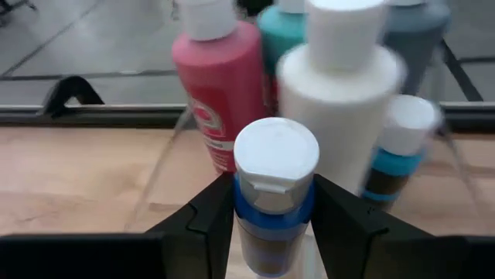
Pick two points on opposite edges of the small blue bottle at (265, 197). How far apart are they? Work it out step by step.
Physical span ≈ 2.9 cm
Endpoints: (235, 197), (313, 197)
Apparent span = 313 − 235 = 78 px
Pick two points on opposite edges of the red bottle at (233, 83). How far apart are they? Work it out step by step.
Physical span ≈ 4.4 cm
Endpoints: (184, 87), (262, 81)
Apparent span = √((262 − 184)² + (87 − 81)²) = 78 px
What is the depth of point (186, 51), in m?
0.128
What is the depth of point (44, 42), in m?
2.783
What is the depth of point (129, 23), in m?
2.810
